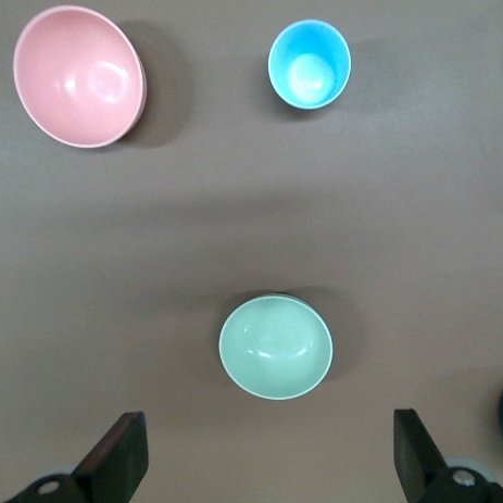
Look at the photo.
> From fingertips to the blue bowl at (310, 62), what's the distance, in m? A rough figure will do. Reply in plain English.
Straight-line range from the fingertips to the blue bowl at (310, 62): 0.40 m.
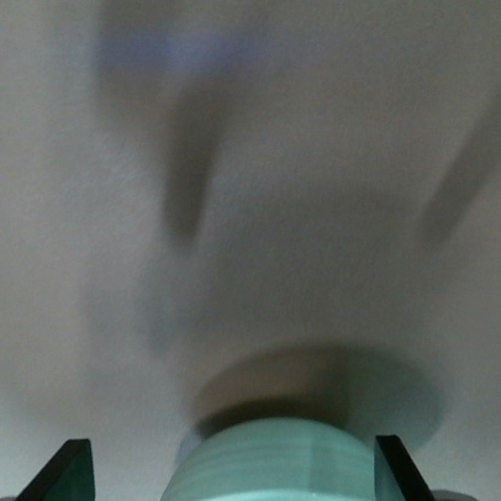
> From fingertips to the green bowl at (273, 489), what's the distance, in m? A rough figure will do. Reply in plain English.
Straight-line range from the fingertips to the green bowl at (273, 489): 0.05 m.
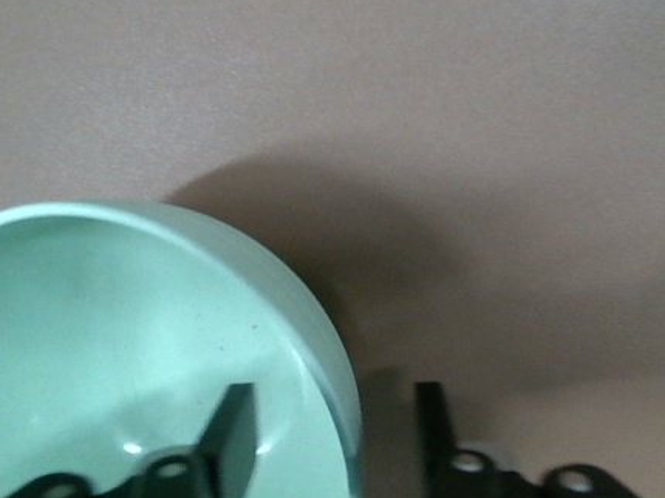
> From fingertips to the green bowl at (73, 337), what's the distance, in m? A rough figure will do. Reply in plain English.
Straight-line range from the fingertips to the green bowl at (73, 337): 0.09 m.
